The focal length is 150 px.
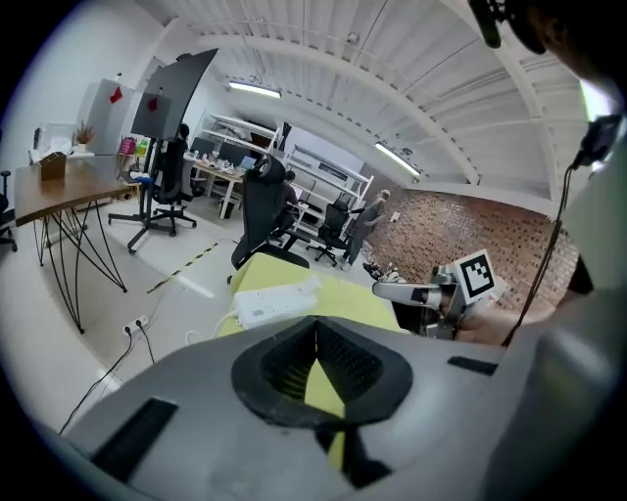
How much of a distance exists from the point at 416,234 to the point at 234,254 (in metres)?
3.49

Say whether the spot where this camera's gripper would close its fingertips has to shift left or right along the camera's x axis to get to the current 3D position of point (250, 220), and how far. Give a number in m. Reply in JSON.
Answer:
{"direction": "left", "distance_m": 0.371}

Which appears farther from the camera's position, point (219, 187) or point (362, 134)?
point (219, 187)

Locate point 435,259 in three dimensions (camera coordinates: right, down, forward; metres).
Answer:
(2.241, 0.272, 2.284)

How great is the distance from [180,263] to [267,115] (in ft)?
13.47

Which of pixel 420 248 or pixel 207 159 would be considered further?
pixel 420 248

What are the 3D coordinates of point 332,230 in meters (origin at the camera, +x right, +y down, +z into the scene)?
(0.337, -0.272, 2.692)

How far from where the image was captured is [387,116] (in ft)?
6.46

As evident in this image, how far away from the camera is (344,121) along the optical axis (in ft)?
8.87

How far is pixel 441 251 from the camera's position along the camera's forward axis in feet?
7.26

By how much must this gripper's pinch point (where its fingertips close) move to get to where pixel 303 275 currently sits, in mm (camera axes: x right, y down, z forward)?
(-51, 65, 459)

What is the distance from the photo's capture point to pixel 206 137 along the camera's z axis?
270.5cm

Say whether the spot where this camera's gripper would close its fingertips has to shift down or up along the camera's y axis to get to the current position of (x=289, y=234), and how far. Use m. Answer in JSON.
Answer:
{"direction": "up", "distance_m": 0.149}

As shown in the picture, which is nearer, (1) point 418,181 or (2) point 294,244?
(2) point 294,244

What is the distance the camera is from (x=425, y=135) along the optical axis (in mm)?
1841

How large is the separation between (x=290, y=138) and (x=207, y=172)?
3.94m

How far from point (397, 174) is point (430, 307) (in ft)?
14.24

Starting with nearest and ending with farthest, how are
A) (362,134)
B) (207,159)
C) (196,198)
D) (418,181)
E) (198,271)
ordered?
(198,271) < (207,159) < (196,198) < (362,134) < (418,181)

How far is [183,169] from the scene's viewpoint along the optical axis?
111.7cm

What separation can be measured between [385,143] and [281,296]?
158.00 inches

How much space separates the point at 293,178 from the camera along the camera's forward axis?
2173 mm

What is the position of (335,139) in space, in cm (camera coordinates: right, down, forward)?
(50.9, -254.0, 308.6)

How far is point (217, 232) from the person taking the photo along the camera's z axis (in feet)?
6.02

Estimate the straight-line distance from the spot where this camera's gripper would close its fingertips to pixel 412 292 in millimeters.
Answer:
161

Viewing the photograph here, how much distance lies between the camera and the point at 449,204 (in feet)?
7.59

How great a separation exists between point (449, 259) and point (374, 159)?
285.5 centimetres

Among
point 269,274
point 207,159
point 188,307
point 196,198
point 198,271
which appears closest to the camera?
point 269,274
